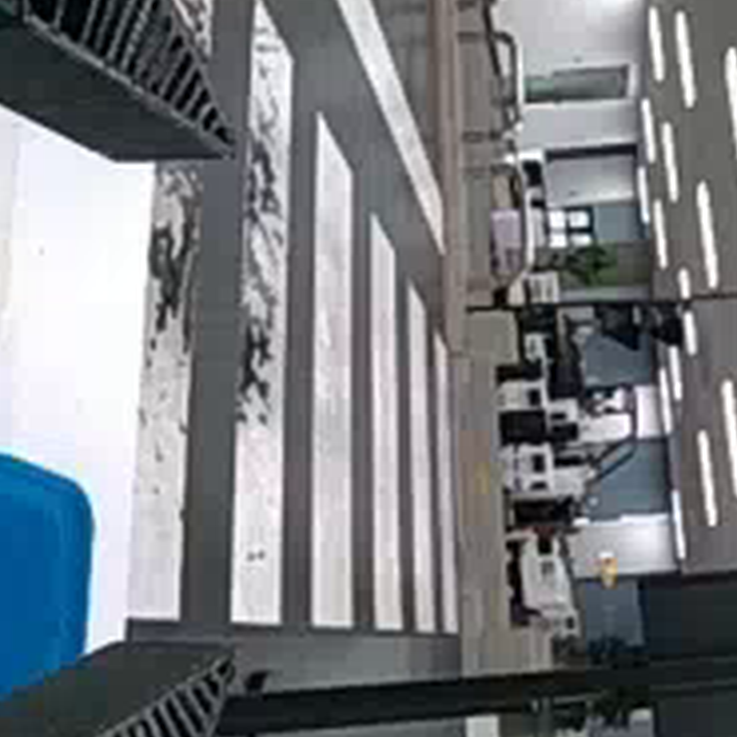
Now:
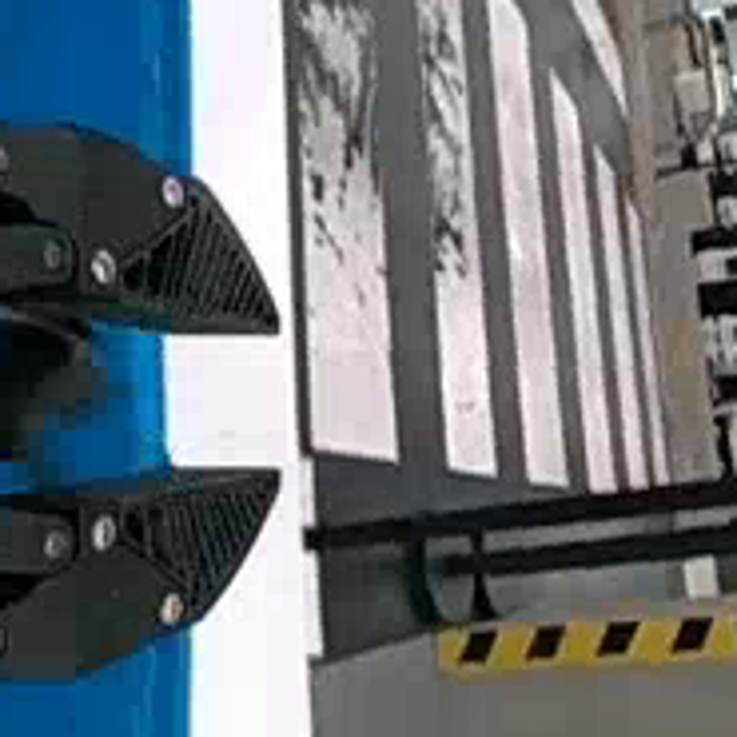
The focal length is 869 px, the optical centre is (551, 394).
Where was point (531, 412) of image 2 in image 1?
[322, 554]
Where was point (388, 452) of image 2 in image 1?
[170, 610]
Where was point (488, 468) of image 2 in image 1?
[271, 616]
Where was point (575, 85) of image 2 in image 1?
[394, 226]
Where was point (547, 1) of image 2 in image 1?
[373, 145]
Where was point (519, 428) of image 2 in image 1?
[308, 571]
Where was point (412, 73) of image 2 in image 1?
[234, 229]
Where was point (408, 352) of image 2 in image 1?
[202, 505]
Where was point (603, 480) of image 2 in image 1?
[389, 619]
